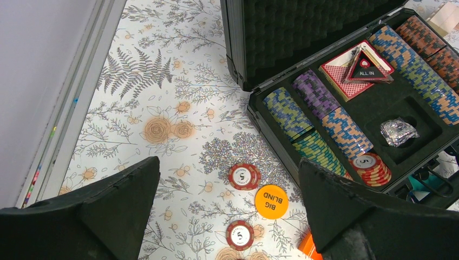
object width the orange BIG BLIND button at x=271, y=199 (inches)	1.9
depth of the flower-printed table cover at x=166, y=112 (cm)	37.7
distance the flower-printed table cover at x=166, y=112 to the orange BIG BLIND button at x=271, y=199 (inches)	8.4
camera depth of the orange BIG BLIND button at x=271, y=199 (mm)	338
